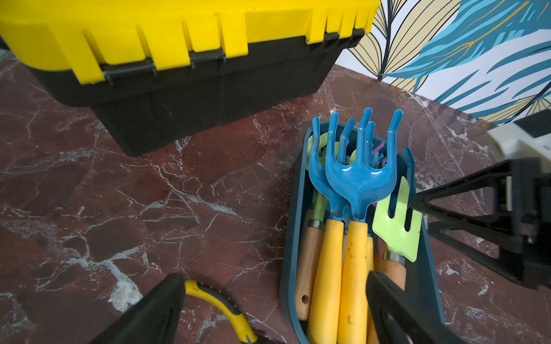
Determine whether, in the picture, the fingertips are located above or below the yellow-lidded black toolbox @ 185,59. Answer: below
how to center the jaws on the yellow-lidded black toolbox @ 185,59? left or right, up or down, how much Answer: left: 6.6 centimetres, up: 9.3 centimetres
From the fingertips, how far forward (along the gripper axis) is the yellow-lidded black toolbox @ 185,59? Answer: 10.0 centimetres
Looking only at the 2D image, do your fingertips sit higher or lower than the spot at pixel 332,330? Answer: higher
